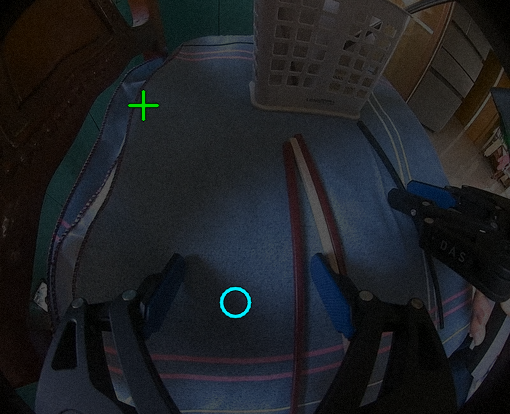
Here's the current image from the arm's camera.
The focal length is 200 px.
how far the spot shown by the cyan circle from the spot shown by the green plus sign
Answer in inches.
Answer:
7.3
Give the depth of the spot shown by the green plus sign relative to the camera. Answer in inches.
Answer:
5.8
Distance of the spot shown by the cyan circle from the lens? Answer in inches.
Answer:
4.2
